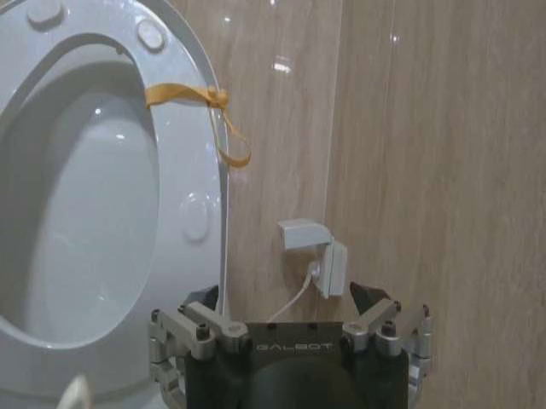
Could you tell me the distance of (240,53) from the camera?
2.370 feet

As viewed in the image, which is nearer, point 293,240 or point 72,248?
point 72,248

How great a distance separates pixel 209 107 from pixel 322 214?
0.447 m

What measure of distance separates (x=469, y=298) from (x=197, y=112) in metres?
0.407

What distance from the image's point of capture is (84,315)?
38.7 centimetres

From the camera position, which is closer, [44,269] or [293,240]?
[44,269]

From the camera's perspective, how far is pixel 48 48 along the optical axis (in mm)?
354

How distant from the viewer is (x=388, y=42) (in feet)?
1.999

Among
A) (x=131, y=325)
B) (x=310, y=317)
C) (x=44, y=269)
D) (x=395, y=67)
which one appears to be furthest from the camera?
(x=310, y=317)

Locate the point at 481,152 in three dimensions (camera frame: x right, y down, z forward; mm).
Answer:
(275, -57, 364)

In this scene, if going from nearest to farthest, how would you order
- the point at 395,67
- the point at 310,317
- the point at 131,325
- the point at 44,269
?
the point at 131,325
the point at 44,269
the point at 395,67
the point at 310,317

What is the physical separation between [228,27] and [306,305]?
585 mm

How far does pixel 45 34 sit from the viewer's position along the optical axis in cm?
35.5

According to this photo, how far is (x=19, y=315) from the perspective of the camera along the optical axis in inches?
14.11

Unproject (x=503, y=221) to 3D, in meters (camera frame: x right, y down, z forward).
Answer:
(0.275, 0.012, 0.327)

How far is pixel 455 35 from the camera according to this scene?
426 mm

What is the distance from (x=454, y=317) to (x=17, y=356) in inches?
21.92

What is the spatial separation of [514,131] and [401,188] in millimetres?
204

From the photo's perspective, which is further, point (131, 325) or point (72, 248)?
point (72, 248)

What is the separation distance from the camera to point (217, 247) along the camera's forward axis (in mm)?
352

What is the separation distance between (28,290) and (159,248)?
203mm

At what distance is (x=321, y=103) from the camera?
0.764 meters

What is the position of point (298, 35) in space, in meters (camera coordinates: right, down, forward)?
(0.062, -0.360, 0.759)
